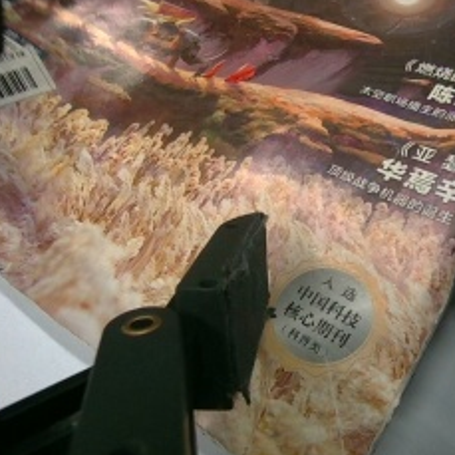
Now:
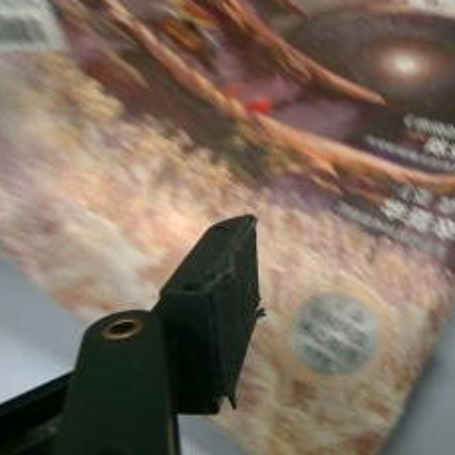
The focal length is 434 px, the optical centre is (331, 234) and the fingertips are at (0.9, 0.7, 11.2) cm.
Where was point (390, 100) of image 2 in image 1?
[388, 40]
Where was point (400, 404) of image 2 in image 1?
[397, 394]
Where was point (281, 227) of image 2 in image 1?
[265, 198]
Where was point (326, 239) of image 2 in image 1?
[316, 208]
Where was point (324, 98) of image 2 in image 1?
[314, 49]
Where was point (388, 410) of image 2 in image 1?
[384, 401]
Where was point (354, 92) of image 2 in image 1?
[347, 36]
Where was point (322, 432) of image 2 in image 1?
[309, 426]
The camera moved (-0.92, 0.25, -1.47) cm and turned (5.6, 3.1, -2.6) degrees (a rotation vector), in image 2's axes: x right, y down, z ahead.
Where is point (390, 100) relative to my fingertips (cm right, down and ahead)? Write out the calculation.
Same point in image 1: (388, 40)
Lens distortion: small
Corrected for the turn = (388, 40) rotated by (-5.6, -3.1, 2.6) degrees = (370, 92)
Shift in x = 370 - 390 = -20 px
Pixels from centre = 370 - 331 = 39 px
Depth = (focal length * move right - pixels from centre * move ahead) / shift = (434 * (-0.92) - 39 * (-1.47)) / (-20) = (-399.28 - (-57.33)) / (-20) = -341.95 / (-20) = 17.1 cm
Right of the camera = (x - centre x) * depth / focal length = (390 - 331) * 17.1 / 434 = 2.3 cm
Down from the camera = (y - centre y) * depth / focal length = (100 - 234) * 17.1 / 434 = -5.3 cm
From the fingertips = (right, down, depth) - fingertips = (2.3, -5.3, 17.1) - (0.9, 0.7, 11.2) = (1.4, -6.0, 5.9) cm
Between the fingers? no
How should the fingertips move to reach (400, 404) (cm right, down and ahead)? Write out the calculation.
Same point in image 1: (397, 394)
Lens distortion: small
Corrected for the turn = (397, 394) rotated by (-5.6, -3.1, 2.6) degrees = (367, 445)
Shift in y = 445 - 404 = 41 px
Pixels from centre = 445 - 234 = 211 px
Depth = (focal length * move down - pixels from centre * move ahead) / shift = (434 * 0.25 - 211 * (-1.47)) / 41 = (108.5 - (-310.17)) / 41 = 418.67 / 41 = 10.2 cm
Right of the camera = (x - centre x) * depth / focal length = (400 - 331) * 10.2 / 434 = 1.6 cm
Down from the camera = (y - centre y) * depth / focal length = (404 - 234) * 10.2 / 434 = 4.0 cm
From the fingertips = (right, down, depth) - fingertips = (1.6, 4.0, 10.2) - (0.9, 0.7, 11.2) = (0.7, 3.3, -1.0) cm
Between the fingers? no
